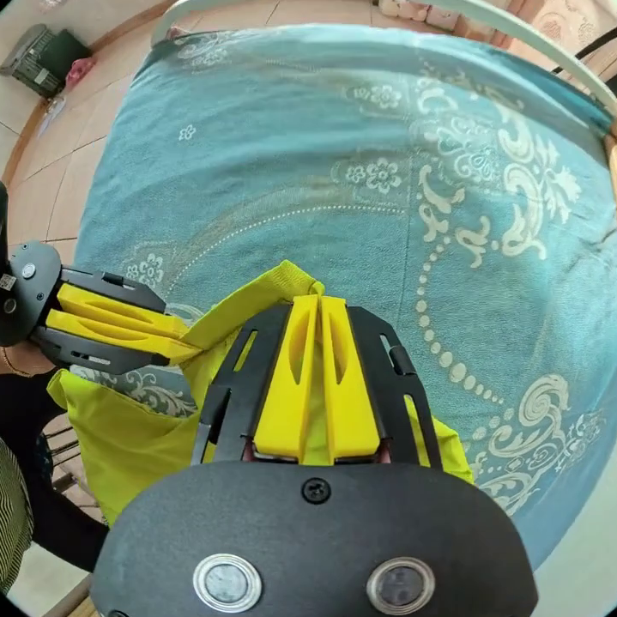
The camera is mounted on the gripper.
camera range gap point (467, 274) over point (197, 487):
216mm
lens-to-point (152, 209) distance:
281mm
depth to point (463, 426):
264mm
sensor-to-point (258, 173) distance:
272mm
